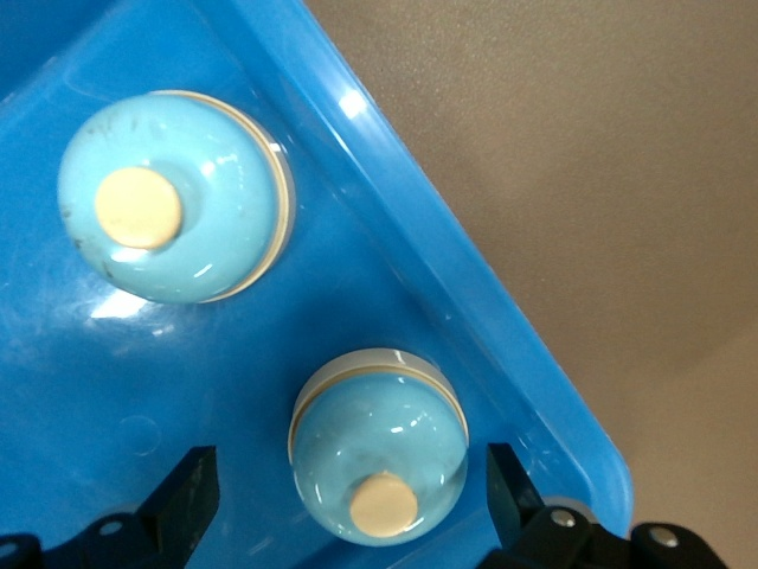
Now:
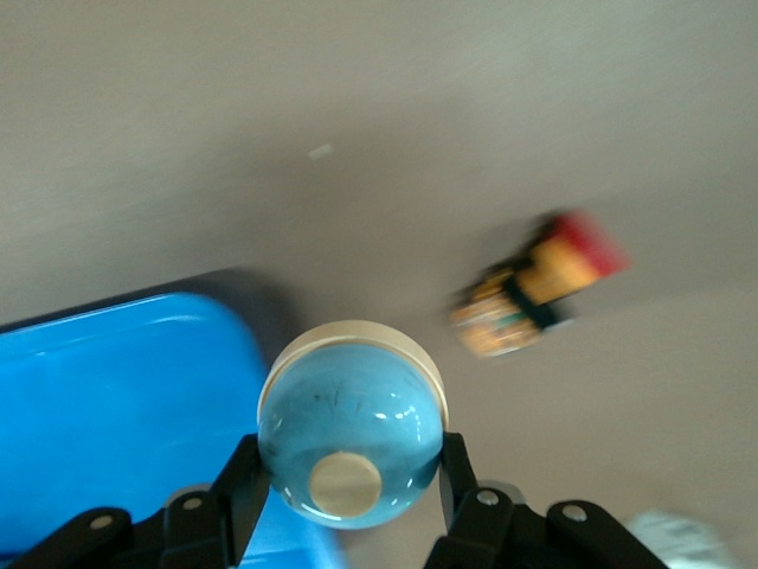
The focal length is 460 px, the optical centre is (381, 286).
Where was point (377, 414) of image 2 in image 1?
moved
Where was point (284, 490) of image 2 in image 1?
moved
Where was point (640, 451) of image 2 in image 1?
out of view
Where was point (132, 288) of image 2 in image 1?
out of view
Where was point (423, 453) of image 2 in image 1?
moved
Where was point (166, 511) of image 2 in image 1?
on the gripper
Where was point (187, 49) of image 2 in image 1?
out of view
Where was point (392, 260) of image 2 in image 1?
out of view
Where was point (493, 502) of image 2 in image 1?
on the gripper
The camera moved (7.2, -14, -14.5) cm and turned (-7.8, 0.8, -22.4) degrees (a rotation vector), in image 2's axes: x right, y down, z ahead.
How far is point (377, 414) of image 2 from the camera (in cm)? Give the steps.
Same point in image 1: it moved, so can't triangulate
Estimated depth ≈ 12.4 cm
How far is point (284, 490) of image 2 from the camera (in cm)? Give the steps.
Same point in image 1: it moved, so can't triangulate
Estimated depth ≈ 13.2 cm
